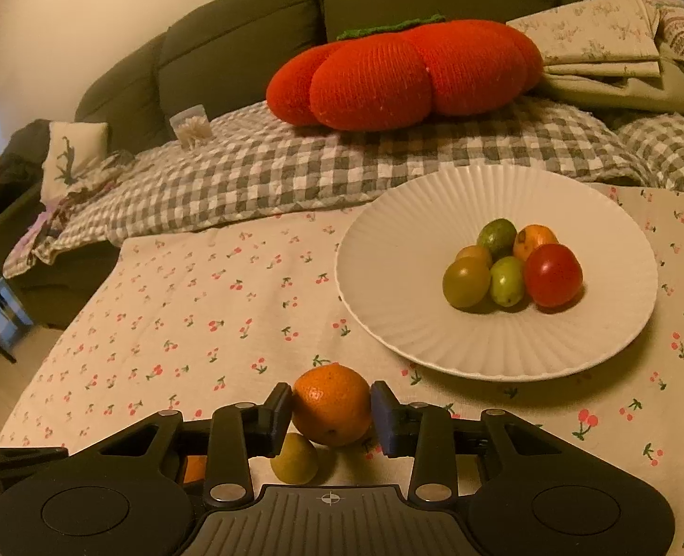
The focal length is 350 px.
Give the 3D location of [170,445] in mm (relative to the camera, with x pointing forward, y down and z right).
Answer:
(69, 39, -40)

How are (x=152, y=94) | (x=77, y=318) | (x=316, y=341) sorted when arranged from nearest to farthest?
(x=316, y=341), (x=77, y=318), (x=152, y=94)

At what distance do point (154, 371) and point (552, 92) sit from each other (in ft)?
1.919

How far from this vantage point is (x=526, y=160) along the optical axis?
0.285 m

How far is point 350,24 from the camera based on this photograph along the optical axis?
68.7 centimetres

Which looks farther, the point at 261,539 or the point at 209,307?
the point at 209,307

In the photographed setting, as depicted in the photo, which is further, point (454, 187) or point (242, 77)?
point (242, 77)

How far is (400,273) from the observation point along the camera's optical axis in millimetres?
230

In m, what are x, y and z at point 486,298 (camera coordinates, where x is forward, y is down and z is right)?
(0.209, 0.012, 0.092)

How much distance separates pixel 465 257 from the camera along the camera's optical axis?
0.654 ft

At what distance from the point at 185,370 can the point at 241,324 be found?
57 millimetres

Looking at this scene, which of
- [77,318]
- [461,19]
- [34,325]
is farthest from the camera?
[34,325]

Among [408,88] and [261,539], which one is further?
[408,88]

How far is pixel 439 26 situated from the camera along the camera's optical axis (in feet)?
0.994

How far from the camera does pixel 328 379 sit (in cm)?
13.3

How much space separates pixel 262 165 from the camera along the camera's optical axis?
389 millimetres

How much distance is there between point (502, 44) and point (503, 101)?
2.55 inches

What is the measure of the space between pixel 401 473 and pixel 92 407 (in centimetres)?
26.3

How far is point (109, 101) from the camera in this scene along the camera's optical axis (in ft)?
3.083

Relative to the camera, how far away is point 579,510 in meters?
0.042

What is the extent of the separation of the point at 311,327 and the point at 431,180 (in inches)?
6.08

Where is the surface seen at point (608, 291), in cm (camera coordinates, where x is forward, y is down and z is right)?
(16.1, 0.4, 15.5)

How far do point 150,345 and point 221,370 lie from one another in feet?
0.328
